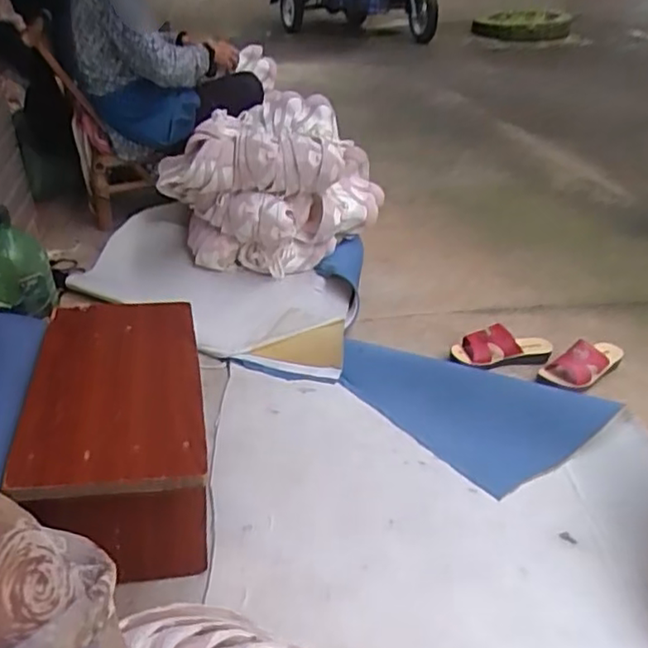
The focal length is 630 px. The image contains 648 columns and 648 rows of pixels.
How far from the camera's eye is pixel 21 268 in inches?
49.15

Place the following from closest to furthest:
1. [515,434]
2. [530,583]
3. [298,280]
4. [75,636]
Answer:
[75,636] < [530,583] < [515,434] < [298,280]

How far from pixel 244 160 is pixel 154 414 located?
83.8 cm

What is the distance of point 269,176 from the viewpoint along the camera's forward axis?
1548 mm

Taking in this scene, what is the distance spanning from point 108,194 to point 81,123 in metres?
0.209

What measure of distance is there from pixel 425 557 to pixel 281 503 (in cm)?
24.4

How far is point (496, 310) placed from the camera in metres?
1.596

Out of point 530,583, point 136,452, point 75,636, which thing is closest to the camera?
point 75,636

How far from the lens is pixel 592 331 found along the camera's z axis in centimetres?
154.1

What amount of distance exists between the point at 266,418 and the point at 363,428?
187 millimetres

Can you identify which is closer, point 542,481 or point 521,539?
point 521,539

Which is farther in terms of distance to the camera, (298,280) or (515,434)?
(298,280)

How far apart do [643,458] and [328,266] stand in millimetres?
874

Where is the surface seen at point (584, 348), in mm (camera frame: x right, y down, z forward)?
(521, 51, 1333)

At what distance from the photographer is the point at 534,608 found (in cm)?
89.9

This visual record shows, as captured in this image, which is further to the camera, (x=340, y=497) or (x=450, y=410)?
(x=450, y=410)

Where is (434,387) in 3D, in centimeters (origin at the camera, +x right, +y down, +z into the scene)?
(21.7, 13.0, 129.0)

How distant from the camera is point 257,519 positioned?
100.0cm

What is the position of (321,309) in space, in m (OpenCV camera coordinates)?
(-0.009, -0.033, 1.497)

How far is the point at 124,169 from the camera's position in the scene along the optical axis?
73.71 inches

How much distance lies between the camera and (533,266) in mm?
1800

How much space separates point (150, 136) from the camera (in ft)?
5.869

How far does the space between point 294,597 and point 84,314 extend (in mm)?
572
